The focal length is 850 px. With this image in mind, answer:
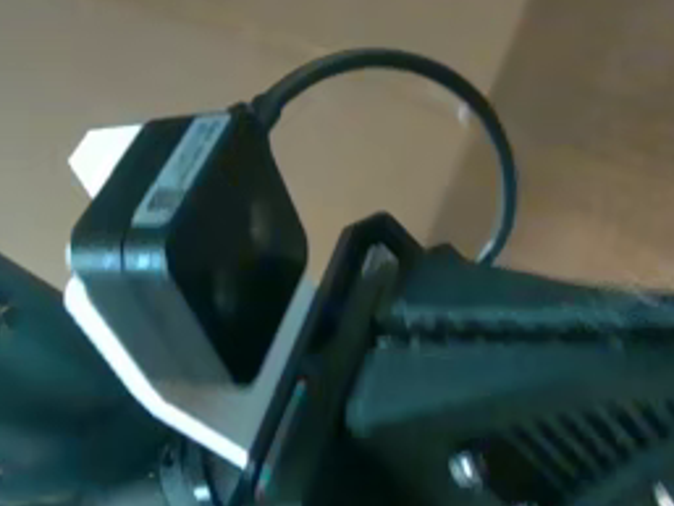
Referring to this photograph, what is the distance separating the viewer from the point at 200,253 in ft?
0.496

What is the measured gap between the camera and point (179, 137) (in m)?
0.162

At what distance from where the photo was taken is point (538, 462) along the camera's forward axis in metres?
0.180

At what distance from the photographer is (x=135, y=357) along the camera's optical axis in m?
0.161

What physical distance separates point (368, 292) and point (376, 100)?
0.786 metres

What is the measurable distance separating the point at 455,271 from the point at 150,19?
2.617 feet

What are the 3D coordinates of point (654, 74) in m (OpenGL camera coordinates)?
(0.222, 0.125, -0.647)

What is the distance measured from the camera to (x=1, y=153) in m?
0.917

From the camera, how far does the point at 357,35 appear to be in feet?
3.120

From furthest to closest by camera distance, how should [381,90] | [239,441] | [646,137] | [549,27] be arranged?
[381,90]
[549,27]
[646,137]
[239,441]

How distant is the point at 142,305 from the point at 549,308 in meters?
0.080

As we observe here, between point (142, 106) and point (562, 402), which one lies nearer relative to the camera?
point (562, 402)

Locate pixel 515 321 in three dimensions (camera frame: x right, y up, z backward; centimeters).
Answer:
(3.5, -1.4, -17.6)

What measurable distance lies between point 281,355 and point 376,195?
0.802m

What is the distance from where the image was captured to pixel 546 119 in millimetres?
801

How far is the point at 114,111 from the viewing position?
36.52 inches

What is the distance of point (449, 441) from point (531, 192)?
62.7 centimetres

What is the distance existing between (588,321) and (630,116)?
1.724ft

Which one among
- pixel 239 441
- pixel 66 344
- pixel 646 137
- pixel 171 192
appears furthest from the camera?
pixel 646 137

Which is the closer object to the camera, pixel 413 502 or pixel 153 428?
pixel 413 502

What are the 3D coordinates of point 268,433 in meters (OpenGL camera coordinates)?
(-0.015, -0.039, -0.183)

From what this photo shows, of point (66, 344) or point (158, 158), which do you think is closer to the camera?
point (158, 158)

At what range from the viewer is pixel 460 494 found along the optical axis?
7.07 inches
